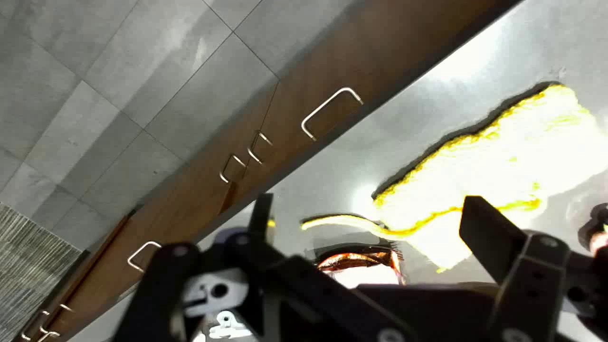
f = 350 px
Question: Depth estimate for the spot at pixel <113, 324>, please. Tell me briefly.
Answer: The distance between the lens and the spot at pixel <113, 324> is 0.760 m.

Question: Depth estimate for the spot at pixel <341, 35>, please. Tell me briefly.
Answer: The distance between the lens and the spot at pixel <341, 35> is 1.028 m.

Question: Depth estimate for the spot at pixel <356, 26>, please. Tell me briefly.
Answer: The distance between the lens and the spot at pixel <356, 26> is 0.977 m.

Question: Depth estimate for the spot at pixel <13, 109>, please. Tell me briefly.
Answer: The distance between the lens and the spot at pixel <13, 109> is 1.516 m.

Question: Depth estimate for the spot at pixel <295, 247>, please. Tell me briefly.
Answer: The distance between the lens and the spot at pixel <295, 247> is 0.563 m.

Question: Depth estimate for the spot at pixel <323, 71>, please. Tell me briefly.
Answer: The distance between the lens and the spot at pixel <323, 71> is 0.860 m.

